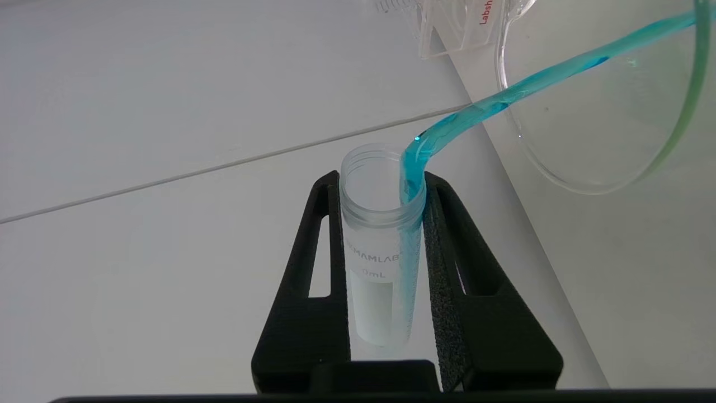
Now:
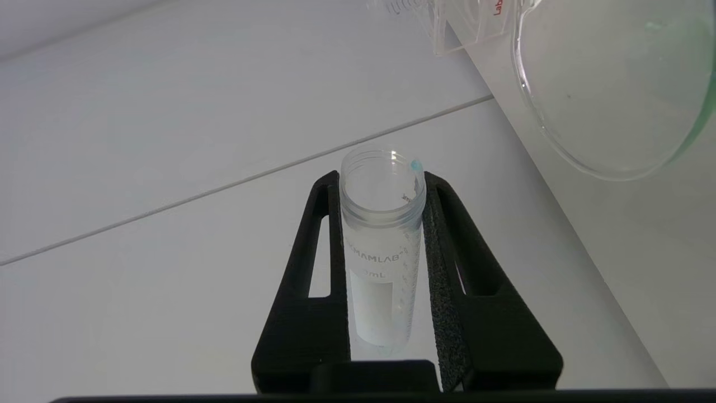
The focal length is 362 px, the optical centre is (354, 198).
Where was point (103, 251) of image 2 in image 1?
[64, 230]
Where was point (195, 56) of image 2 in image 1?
[176, 35]
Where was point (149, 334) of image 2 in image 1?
[109, 319]
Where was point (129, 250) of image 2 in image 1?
[92, 231]
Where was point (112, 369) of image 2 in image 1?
[66, 354]
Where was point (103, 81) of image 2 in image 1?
[74, 52]
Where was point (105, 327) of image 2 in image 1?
[61, 309]
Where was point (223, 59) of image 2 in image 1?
[205, 41]
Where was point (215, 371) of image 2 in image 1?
[177, 359]
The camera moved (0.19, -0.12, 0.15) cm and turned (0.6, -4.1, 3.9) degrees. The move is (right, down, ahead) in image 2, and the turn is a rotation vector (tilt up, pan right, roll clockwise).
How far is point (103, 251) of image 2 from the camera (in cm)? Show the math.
Same point in image 1: (64, 230)
Lens distortion: small
With the camera's turn undone = (64, 230) rotated by (-0.6, 4.1, -3.9) degrees = (107, 250)
Disparity in x = 107 - 103 = 4 px, too small to triangulate
Depth by eye: about 43.5 cm
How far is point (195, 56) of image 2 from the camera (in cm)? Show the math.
Same point in image 1: (176, 35)
Lens distortion: small
With the camera's turn undone = (176, 35) rotated by (-0.6, 4.1, -3.9) degrees = (198, 56)
Disparity in x = 198 - 195 = 3 px, too small to triangulate
Depth by eye: about 52.2 cm
